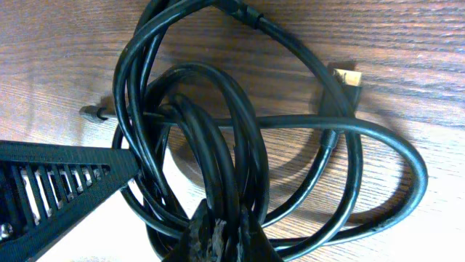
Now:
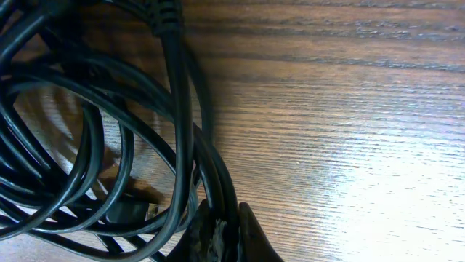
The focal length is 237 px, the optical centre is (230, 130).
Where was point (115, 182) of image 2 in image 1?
hidden
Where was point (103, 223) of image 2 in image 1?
hidden
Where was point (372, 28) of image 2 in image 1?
out of view
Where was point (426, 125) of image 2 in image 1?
out of view
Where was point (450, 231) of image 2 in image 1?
out of view
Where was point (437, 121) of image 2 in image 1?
out of view
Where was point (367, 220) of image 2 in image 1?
out of view
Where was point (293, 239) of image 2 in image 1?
out of view
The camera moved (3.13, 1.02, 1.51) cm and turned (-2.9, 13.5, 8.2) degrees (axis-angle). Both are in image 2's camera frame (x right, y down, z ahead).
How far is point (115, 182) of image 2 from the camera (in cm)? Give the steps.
In image 1: hidden, so can't triangulate
Estimated depth ≈ 12.1 cm
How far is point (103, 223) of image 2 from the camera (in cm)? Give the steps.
In image 1: hidden, so can't triangulate
Estimated depth ≈ 13.3 cm
